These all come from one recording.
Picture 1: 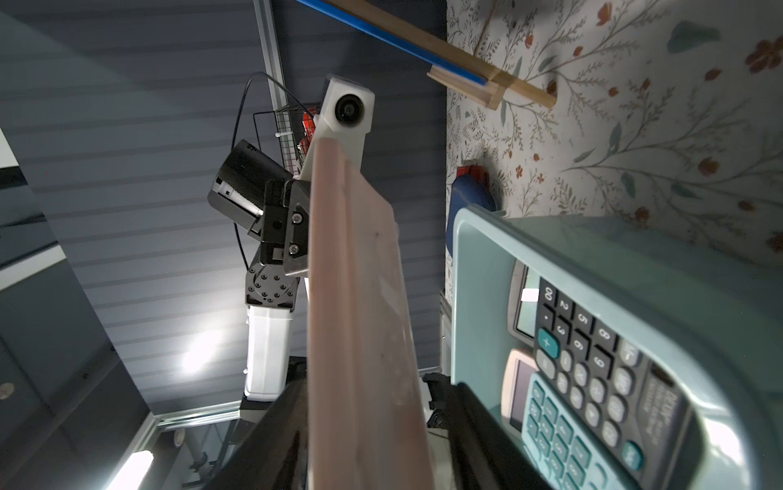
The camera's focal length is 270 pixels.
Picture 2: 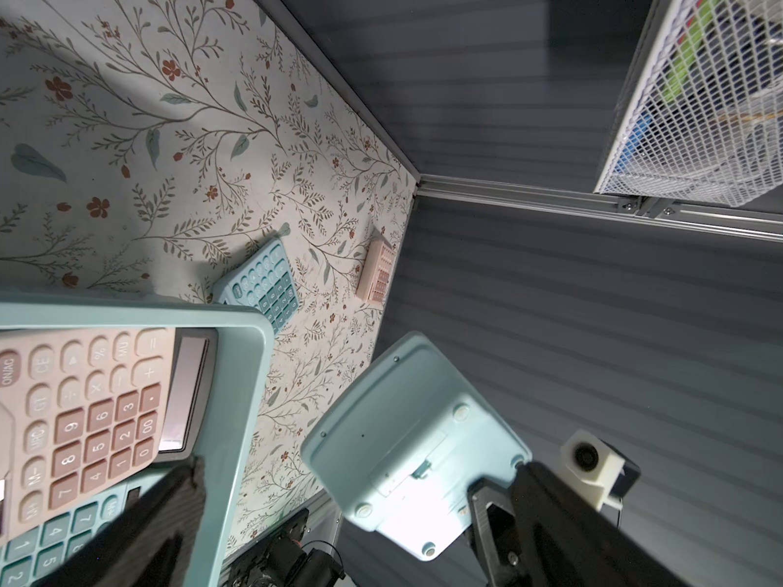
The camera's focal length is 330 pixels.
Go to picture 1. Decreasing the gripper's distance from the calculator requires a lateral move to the right.
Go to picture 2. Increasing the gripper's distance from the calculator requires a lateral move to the right.
